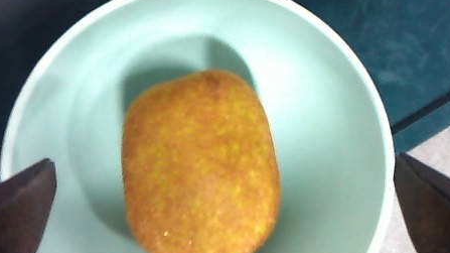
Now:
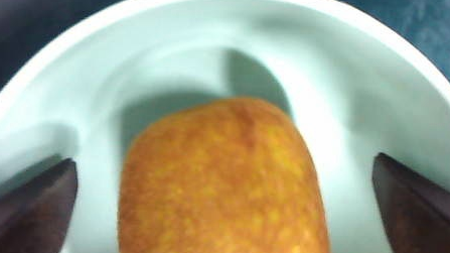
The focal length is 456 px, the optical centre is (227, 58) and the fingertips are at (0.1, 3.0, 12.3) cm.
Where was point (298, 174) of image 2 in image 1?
[252, 118]
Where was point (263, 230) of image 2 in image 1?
[227, 157]
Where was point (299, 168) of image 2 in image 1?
[252, 114]
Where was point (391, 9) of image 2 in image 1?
[342, 5]
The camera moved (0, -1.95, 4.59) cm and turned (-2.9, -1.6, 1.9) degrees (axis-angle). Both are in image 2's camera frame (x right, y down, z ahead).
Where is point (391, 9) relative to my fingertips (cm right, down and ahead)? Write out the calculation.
Match in image 1: (342, 5)
Lens distortion: small
Corrected for the turn = (342, 5) rotated by (2.9, 1.6, -1.9) degrees = (354, -23)
Shift in x = 354 - 391 = -37 px
Pixels from centre = 354 - 227 = 127 px
Depth = (focal length × move right - pixels from centre × move ahead) / shift = (456 × 0 - 127 × 4.59) / (-37) = (0 - 582.93) / (-37) = -582.93 / (-37) = 15.8 cm
Right of the camera = (x - centre x) × depth / focal length = (391 - 227) × 15.8 / 456 = 5.7 cm
Down from the camera = (y - centre y) × depth / focal length = (9 - 58) × 15.8 / 456 = -1.7 cm
Offset = (right, down, depth) - fingertips = (5.7, -1.7, 15.8) - (0.1, 3.0, 12.3) = (5.6, -4.7, 3.5) cm
If I closed now, would that point be between the fingertips? no
